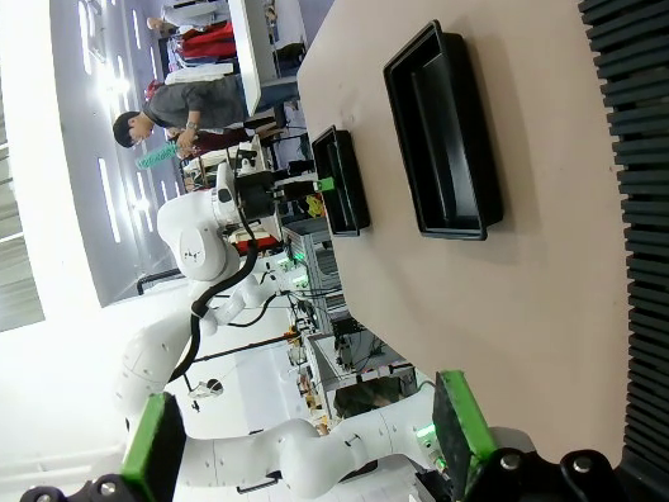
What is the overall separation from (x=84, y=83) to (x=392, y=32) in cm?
526.0

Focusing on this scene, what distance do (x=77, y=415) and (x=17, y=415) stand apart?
677mm

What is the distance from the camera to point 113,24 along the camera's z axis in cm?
540.9

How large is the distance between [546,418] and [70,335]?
4.38 m

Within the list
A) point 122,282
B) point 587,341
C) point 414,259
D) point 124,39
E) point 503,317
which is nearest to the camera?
point 587,341

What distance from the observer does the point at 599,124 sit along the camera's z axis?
0.24 meters

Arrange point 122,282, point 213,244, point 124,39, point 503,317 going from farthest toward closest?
point 124,39 → point 122,282 → point 213,244 → point 503,317

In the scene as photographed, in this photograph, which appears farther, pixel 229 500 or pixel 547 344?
pixel 229 500

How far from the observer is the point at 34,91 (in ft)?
11.88

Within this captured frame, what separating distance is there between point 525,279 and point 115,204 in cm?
553.3

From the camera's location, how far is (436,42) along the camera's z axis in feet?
1.24

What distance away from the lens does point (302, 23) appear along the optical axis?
4077 millimetres

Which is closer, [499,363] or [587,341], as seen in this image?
[587,341]

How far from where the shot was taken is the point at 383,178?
2.149 ft

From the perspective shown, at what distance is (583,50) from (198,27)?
624.5cm

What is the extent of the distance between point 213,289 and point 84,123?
180.85 inches

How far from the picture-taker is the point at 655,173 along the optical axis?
0.621 feet

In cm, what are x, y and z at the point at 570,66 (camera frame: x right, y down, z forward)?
(15.1, -12.0, 25.2)

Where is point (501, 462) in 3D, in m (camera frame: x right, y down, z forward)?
(0.038, 0.048, 0.092)

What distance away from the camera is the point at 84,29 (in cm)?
452.8

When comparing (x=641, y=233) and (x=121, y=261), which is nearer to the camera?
(x=641, y=233)

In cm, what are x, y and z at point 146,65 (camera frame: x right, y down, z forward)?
(-305.0, -306.3, 666.7)

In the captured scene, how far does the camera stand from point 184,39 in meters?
5.36
